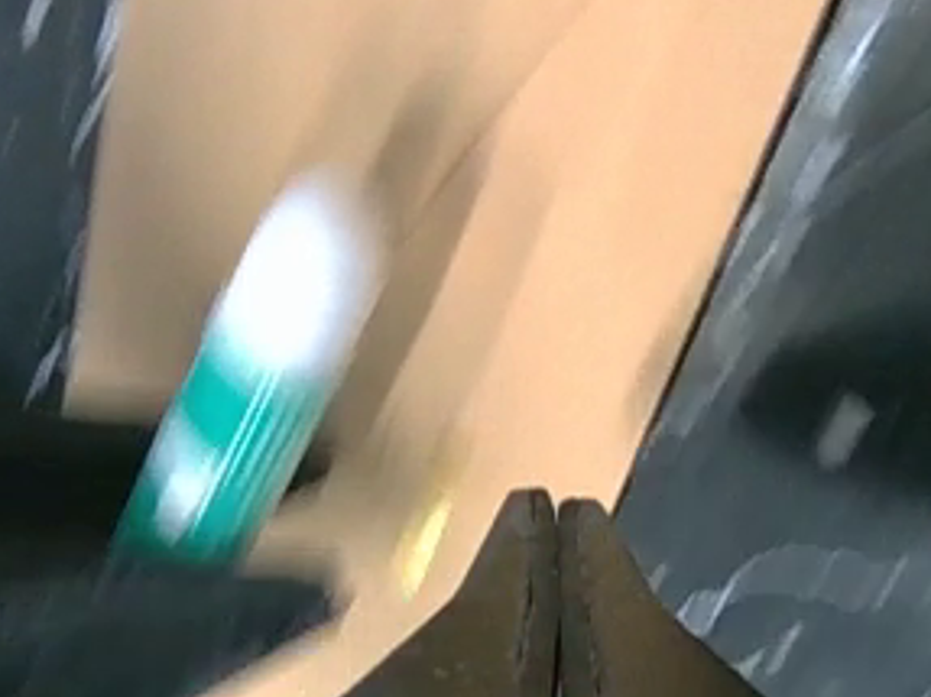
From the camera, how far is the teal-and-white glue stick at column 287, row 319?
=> 15.4 cm
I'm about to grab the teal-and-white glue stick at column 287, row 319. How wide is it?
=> 1.8 cm
